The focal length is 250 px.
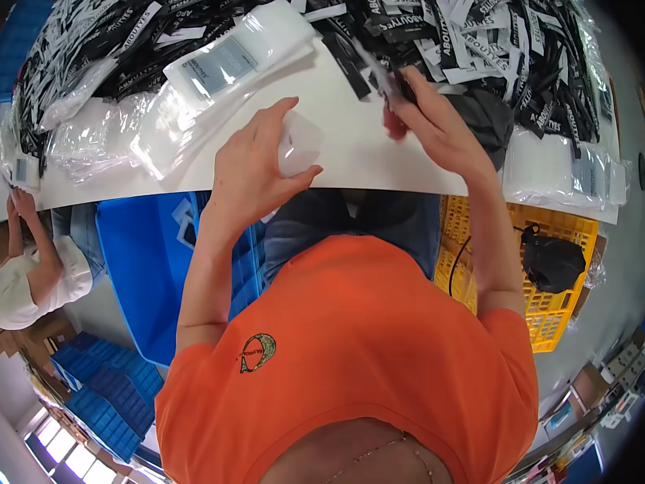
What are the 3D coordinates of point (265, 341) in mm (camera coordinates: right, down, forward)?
(-54, 98, 225)

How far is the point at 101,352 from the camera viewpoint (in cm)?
137.5

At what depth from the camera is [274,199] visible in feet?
0.835

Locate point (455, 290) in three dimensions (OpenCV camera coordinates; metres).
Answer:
(0.445, 0.160, 0.729)

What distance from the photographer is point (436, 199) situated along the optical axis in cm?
50.4

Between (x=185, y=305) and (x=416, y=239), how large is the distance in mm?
432

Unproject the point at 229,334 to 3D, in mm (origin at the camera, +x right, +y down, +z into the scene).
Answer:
(-103, 105, 251)

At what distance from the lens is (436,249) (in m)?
0.521

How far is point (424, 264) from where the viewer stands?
0.497 metres

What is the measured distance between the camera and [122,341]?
153.0 cm

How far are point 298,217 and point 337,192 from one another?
0.111 meters

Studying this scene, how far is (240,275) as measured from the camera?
0.762m

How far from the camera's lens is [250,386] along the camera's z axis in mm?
184

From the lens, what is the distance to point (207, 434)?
0.484 ft
